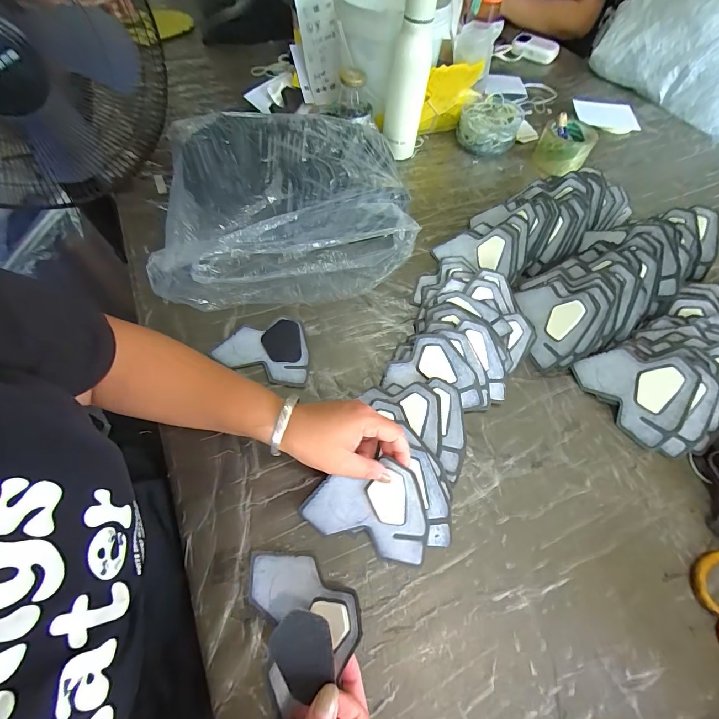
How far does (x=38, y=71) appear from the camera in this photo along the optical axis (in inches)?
15.74

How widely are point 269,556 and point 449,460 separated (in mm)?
209

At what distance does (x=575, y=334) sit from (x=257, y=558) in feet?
1.50

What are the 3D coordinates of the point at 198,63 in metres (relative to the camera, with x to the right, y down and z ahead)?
(-0.351, -0.646, 0.778)

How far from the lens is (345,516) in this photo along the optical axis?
366mm

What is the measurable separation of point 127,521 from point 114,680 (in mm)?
91

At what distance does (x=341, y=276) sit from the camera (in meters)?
0.53

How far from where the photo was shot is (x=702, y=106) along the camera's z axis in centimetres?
83.0

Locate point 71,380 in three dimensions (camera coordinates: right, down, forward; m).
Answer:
(-0.222, 0.016, 0.275)

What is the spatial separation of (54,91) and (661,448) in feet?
2.74

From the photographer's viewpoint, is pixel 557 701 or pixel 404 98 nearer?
pixel 557 701

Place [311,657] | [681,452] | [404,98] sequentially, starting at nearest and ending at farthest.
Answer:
[311,657] < [681,452] < [404,98]

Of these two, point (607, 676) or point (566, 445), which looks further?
point (566, 445)

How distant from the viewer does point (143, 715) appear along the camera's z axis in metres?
0.29

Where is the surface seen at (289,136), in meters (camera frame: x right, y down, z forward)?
(-0.110, -0.350, 0.559)

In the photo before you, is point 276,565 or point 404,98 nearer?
point 276,565

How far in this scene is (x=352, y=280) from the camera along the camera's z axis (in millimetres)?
535

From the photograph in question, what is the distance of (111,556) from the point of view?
23.8 centimetres

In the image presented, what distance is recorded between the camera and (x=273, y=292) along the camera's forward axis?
1.674 ft

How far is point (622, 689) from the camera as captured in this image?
308 mm

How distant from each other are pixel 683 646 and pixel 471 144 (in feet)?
2.69

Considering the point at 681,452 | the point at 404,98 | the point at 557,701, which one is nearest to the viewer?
the point at 557,701

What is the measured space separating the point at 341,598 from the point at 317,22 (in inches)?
36.15
